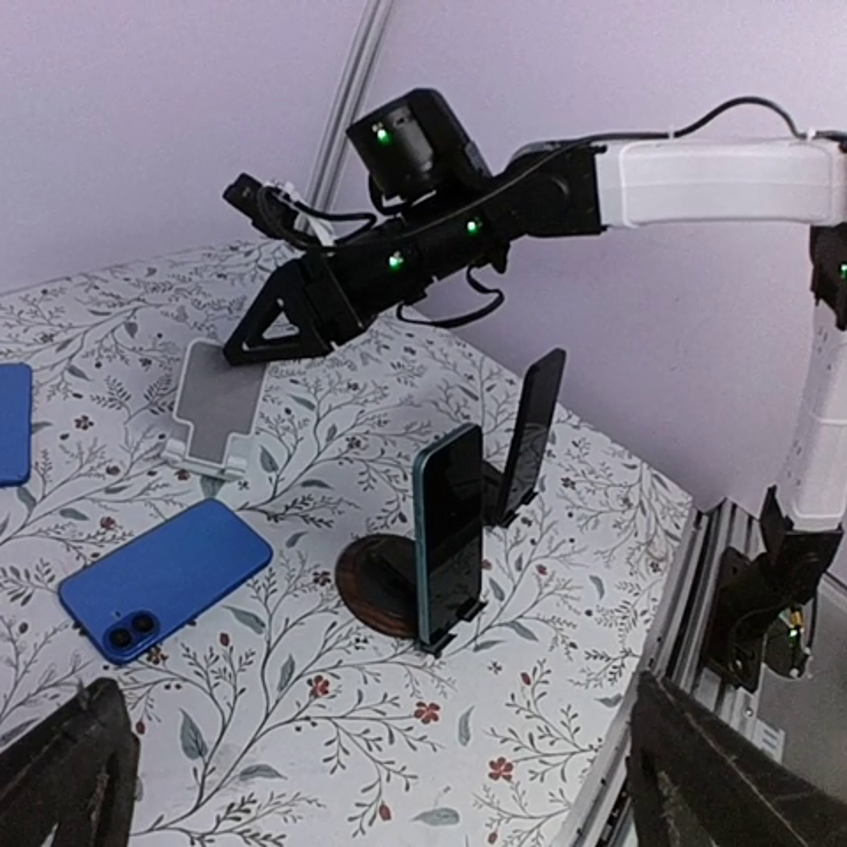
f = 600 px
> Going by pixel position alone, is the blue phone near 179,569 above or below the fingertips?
The blue phone near 179,569 appears above the fingertips in the picture.
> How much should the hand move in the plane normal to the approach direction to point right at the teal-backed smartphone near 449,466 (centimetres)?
Move 4.1 cm to the right and 9.8 cm down.
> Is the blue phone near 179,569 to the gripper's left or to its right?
Hmm, left.
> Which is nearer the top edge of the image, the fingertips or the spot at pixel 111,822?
The fingertips are closer to the top edge than the spot at pixel 111,822.
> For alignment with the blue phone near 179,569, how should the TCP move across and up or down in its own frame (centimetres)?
The in-plane displacement from the gripper axis to the blue phone near 179,569 amounts to 13.6 cm to the left and 17.0 cm down.
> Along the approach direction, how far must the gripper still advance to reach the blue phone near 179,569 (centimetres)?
23.6 cm from the fingertips.
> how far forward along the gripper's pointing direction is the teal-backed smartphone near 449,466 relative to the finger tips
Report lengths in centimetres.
25.3 cm or so.
